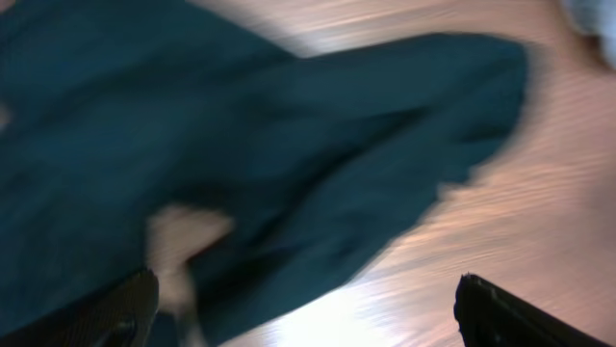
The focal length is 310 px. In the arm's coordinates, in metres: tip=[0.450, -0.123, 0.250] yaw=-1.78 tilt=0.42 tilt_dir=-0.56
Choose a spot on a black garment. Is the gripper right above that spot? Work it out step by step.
Black garment: at (169, 111)
Where the gripper would land: (274, 192)
Offset right in the picture ≈ -0.104 m
Offset up in the picture ≈ 0.080 m
Picture right, in the arm's axes = (cos(yaw), sin(yaw)) = (cos(-1.78), sin(-1.78)) = (-0.208, -0.978)
Picture up, in the arm's axes = (-sin(yaw), cos(yaw)) = (0.978, -0.208)
Move = offset right × picture right + offset up × picture up = -0.104 × (-0.208, -0.978) + 0.080 × (0.978, -0.208) = (0.100, 0.085) m
New position = tip + move = (0.450, -0.123) + (0.100, 0.085) = (0.550, -0.038) m
Distance to move = √(0.100² + 0.085²) = 0.131 m
Lined up (within 0.02 m)? 0.131 ≥ 0.02, so no
